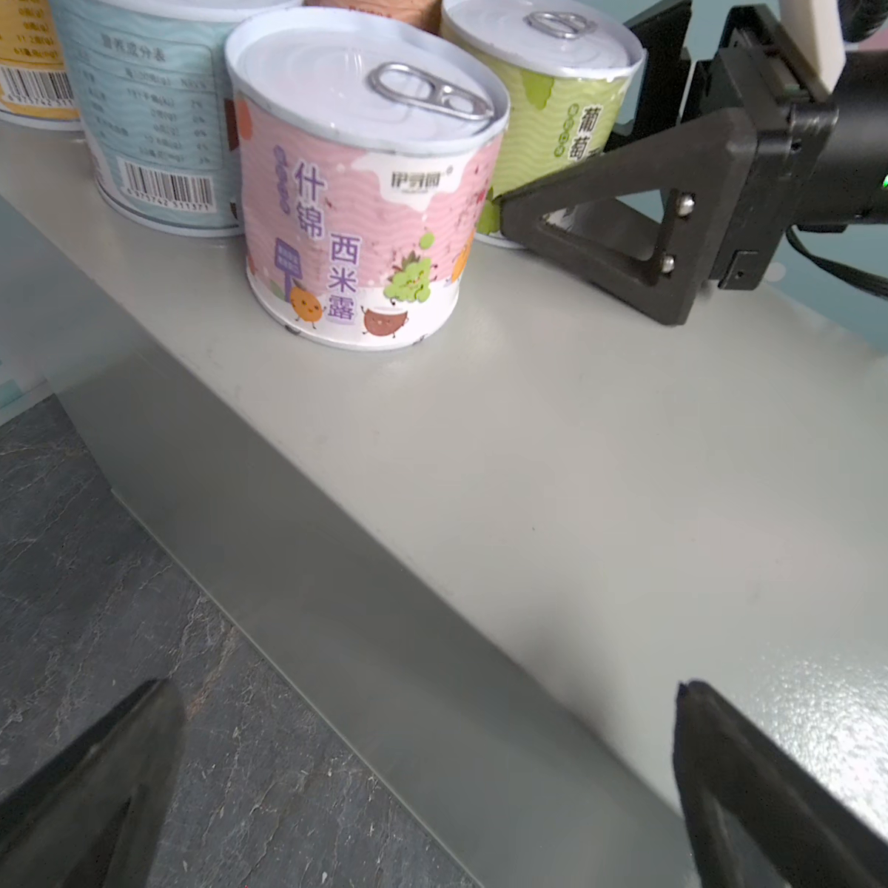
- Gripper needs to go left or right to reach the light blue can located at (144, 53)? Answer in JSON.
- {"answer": "left"}
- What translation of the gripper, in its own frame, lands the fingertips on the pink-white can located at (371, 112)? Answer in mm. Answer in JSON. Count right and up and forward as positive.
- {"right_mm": -11, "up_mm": 98, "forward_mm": 81}
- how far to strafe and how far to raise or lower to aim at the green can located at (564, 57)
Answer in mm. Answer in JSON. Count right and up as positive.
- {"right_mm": 50, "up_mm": 117}
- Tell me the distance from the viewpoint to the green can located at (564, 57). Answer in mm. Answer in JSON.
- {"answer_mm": 166}
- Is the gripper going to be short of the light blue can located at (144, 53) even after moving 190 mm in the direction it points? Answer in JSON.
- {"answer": false}
